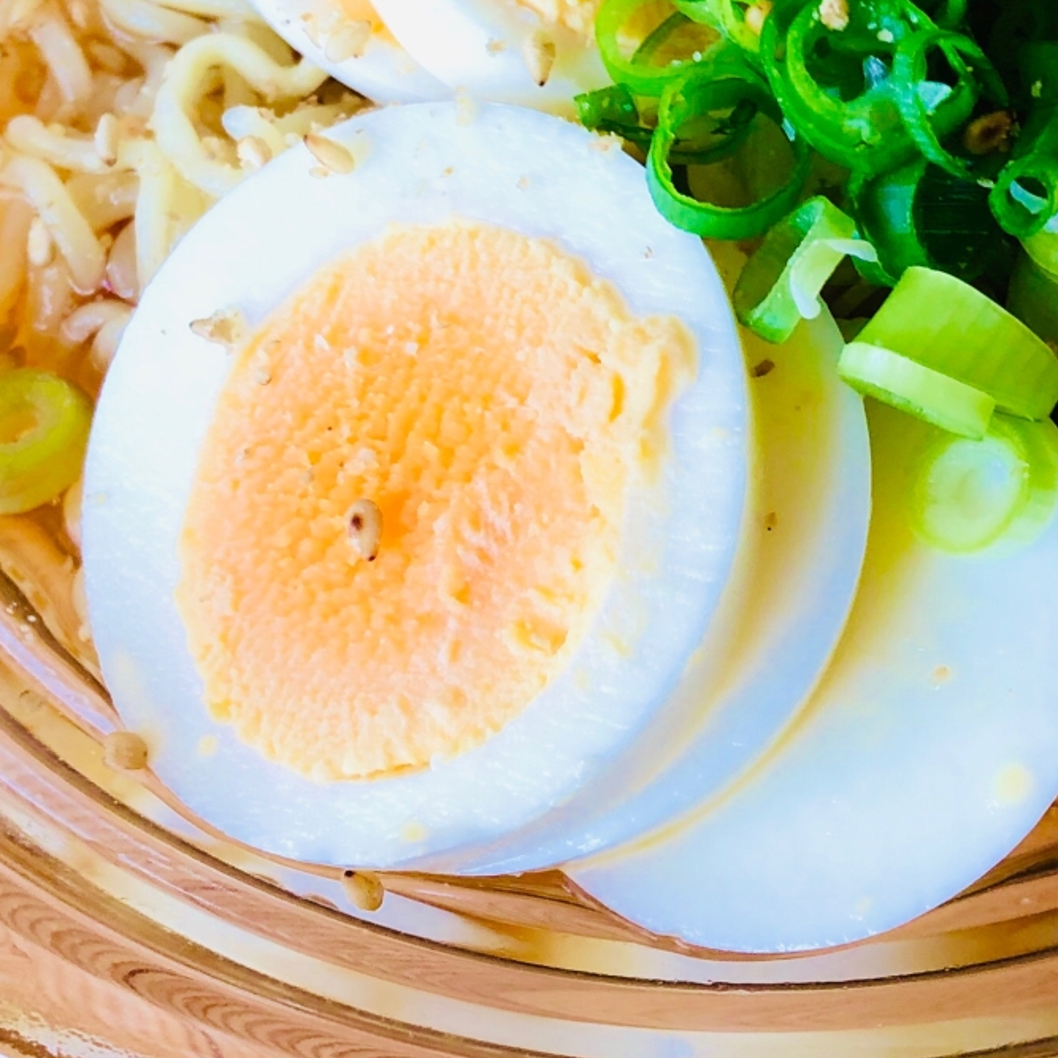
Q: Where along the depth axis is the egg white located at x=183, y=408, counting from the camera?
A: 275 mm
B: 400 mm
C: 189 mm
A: C
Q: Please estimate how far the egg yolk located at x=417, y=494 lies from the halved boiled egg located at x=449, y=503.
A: 3 mm
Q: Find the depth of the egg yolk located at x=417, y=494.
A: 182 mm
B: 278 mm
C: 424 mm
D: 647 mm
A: A
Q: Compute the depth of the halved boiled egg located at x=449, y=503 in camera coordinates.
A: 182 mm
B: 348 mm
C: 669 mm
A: A
